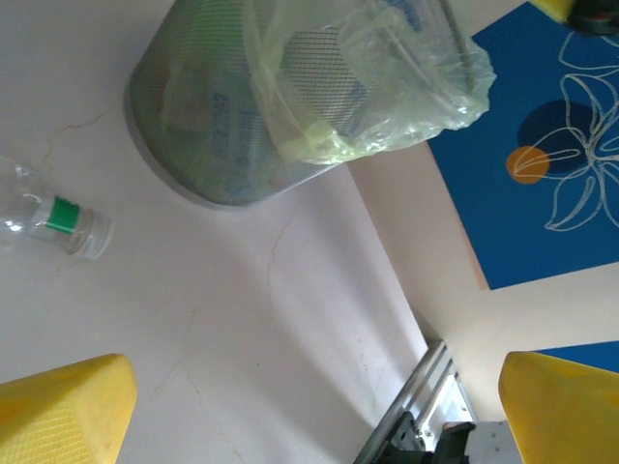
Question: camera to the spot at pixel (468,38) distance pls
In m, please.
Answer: 0.401

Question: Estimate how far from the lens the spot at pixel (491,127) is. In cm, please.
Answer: 62.8

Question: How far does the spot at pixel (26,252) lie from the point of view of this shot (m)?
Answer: 0.296

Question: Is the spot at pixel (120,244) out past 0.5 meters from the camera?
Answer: No.

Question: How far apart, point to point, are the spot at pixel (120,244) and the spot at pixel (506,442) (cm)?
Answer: 43.3

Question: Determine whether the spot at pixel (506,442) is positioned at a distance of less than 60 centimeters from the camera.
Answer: Yes.

